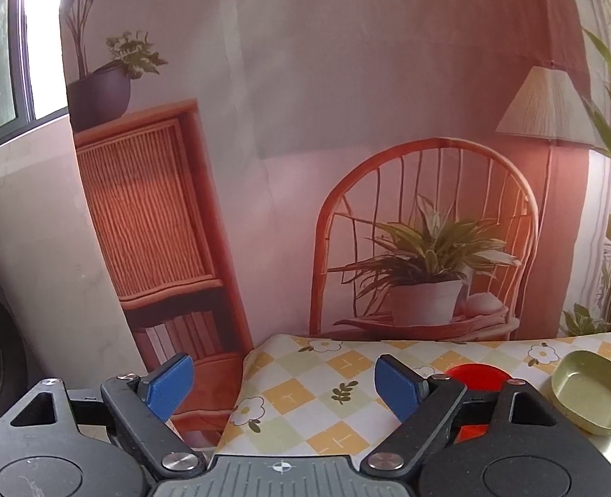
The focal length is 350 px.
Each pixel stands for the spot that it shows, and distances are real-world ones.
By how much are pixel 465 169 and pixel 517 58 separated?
8.10 inches

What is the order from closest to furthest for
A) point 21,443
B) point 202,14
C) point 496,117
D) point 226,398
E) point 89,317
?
point 21,443, point 202,14, point 496,117, point 226,398, point 89,317

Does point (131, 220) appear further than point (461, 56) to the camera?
Yes

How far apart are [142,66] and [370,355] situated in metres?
0.543

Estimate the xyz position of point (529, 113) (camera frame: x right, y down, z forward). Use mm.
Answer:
(351, -217, 434)

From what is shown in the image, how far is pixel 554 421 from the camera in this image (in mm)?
68

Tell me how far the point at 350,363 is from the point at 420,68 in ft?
1.447

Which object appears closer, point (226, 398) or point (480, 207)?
point (480, 207)

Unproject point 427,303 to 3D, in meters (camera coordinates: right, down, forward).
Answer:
(0.217, 0.094, 0.588)

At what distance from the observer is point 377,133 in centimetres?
45.5

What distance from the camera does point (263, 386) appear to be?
47.3 centimetres

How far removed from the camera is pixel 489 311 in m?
0.594

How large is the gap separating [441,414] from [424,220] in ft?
1.560

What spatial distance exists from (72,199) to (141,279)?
47.3 centimetres

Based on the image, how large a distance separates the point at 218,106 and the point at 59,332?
3.193ft

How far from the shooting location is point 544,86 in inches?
16.27

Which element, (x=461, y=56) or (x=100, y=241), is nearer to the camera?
(x=461, y=56)

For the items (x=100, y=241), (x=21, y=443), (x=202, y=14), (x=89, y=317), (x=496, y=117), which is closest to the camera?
(x=21, y=443)

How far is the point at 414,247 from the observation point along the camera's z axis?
541 mm

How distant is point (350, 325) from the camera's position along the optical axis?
61.3 cm

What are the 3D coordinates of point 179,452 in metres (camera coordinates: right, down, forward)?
(-0.025, 0.041, 0.058)

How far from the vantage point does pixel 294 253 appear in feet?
1.761

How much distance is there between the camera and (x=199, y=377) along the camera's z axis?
62.4 cm
